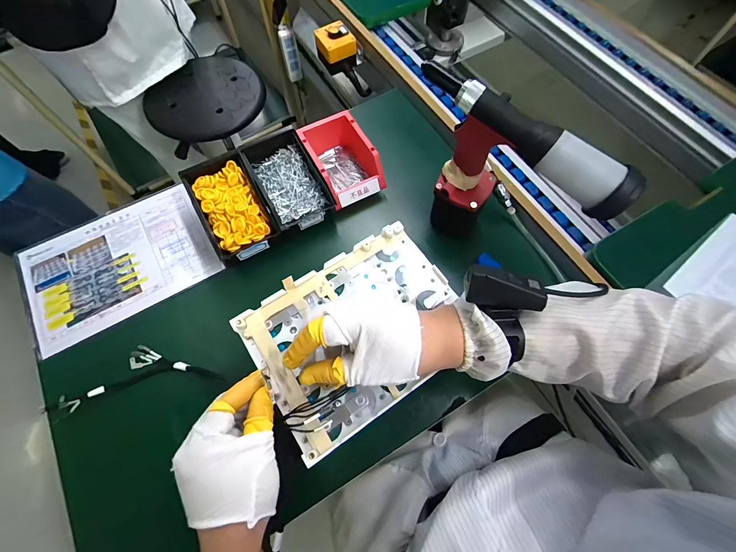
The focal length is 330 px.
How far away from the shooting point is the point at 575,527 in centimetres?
32.4

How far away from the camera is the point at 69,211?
107.0cm

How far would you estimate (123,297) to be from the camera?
1.811 ft

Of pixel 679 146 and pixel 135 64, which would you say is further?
pixel 135 64

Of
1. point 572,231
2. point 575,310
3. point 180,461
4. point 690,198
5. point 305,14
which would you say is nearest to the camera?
point 180,461

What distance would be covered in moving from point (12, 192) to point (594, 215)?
4.387 ft

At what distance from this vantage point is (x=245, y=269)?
581 millimetres

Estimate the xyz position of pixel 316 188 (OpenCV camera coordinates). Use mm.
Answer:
(-91, -155, 589)

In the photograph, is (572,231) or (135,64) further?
(135,64)

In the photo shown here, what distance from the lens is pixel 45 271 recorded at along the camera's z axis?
1.850 ft

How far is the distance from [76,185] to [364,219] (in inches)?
71.18

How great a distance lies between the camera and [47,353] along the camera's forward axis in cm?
51.4

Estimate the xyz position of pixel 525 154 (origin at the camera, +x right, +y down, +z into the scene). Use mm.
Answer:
(188, -145, 398)

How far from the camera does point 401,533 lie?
0.403 metres

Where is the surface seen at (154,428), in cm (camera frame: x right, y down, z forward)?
(-30.9, 22.0, 48.2)

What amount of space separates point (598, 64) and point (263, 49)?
1519 mm

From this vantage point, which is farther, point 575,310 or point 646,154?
point 646,154

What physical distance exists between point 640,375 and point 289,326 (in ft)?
1.126

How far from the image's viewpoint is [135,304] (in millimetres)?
544

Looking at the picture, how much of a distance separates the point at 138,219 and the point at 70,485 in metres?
0.416

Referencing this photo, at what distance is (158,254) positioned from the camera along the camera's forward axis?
1.910 feet

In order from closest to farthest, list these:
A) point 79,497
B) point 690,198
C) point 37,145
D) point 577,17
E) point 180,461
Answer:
1. point 180,461
2. point 79,497
3. point 690,198
4. point 577,17
5. point 37,145

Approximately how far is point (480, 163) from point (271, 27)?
1.098 meters
